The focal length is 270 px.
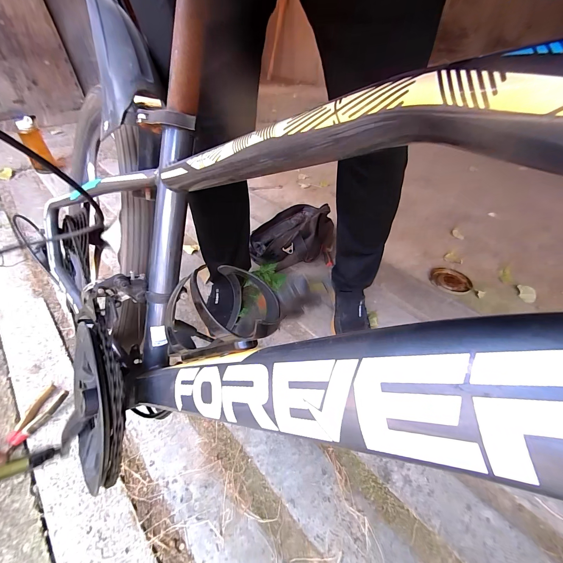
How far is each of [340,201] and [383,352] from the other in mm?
524

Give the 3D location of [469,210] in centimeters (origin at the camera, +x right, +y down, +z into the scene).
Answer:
(88.8, -33.5, 126.9)

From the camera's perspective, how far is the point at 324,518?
0.450 meters

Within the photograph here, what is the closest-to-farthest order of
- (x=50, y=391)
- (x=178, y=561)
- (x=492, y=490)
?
(x=178, y=561) → (x=492, y=490) → (x=50, y=391)

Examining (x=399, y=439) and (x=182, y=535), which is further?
(x=182, y=535)

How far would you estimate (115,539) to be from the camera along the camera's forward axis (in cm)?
43.2

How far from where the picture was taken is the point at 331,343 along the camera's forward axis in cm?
13.8

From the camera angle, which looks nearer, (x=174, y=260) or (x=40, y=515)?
(x=174, y=260)

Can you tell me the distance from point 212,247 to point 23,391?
0.523 meters

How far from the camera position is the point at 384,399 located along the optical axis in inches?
4.21

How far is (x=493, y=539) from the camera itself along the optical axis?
428 millimetres

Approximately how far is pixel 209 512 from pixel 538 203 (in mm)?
1594

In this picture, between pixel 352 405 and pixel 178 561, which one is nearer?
pixel 352 405

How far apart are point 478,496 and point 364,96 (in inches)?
25.71

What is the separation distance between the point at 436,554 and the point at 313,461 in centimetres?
21.9

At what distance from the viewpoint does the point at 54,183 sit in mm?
1341

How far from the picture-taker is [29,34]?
1.593m

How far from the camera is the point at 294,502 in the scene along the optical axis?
1.534 feet

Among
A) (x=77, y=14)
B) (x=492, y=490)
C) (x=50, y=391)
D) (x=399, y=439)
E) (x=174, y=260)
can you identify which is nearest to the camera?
(x=399, y=439)

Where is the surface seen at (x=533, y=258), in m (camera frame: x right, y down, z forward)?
(0.947, -0.087, 1.010)

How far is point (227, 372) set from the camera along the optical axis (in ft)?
0.623

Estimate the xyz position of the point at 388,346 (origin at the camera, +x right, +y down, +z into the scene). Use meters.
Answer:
(0.045, 0.027, 0.114)

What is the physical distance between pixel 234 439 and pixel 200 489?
0.309 ft
